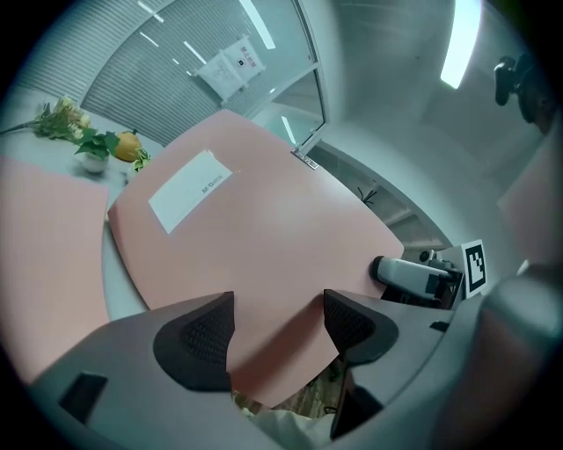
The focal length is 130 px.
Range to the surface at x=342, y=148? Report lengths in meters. 1.74 meters.
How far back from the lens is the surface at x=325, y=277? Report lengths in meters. 0.10 meters.
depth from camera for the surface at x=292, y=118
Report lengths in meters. 1.82 meters.
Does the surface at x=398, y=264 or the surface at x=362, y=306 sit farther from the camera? The surface at x=398, y=264.
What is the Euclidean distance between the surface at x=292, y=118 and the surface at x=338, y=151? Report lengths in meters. 0.94 meters.
